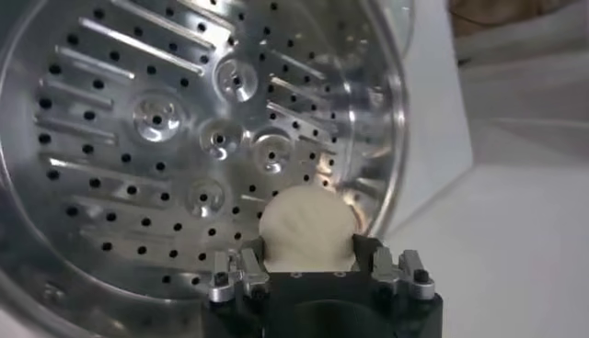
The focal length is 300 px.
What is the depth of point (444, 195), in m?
0.643
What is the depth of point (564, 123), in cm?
71.2
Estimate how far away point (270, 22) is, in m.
0.262
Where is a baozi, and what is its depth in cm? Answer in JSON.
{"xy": [306, 228], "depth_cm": 22.5}
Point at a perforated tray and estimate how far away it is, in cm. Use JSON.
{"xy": [176, 138], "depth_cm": 23.9}
